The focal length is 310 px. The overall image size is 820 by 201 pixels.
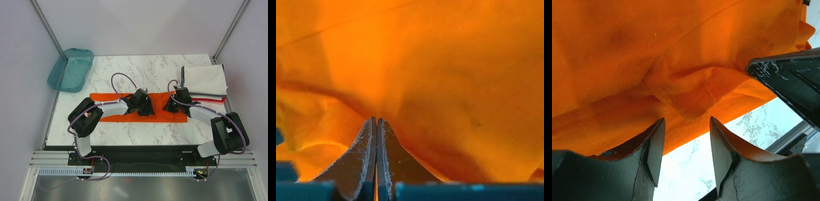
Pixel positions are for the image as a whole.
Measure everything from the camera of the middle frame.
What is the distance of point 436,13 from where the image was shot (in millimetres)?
131

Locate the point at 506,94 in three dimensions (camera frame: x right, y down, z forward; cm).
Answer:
(3.9, -0.2, 12.8)

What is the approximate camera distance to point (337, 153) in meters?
0.194

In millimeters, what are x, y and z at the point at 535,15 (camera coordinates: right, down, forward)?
(45, -31, 112)

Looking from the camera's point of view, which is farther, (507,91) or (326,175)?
(507,91)

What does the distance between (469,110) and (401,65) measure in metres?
0.039

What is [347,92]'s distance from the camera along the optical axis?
0.557ft

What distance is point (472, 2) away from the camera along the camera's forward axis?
0.400ft

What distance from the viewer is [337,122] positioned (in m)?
0.170

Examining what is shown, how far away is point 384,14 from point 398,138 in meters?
0.064

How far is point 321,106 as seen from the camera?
17.7 centimetres

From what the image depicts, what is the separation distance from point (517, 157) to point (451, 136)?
3.0cm

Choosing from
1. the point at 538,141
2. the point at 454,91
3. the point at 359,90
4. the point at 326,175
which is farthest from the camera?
the point at 359,90

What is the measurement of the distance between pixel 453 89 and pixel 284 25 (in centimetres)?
10.9

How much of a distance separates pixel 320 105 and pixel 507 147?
10.5cm

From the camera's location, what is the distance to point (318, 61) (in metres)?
0.171

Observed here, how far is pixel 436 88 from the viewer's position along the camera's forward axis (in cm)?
14.5

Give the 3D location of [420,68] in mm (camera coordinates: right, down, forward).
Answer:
(5, -15, 146)

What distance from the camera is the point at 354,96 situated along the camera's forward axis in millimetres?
169

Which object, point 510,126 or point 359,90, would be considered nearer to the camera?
point 510,126

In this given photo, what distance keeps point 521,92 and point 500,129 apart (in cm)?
1.8

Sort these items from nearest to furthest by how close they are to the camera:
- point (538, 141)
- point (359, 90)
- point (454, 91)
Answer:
point (538, 141), point (454, 91), point (359, 90)

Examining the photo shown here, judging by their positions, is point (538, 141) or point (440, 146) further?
point (440, 146)
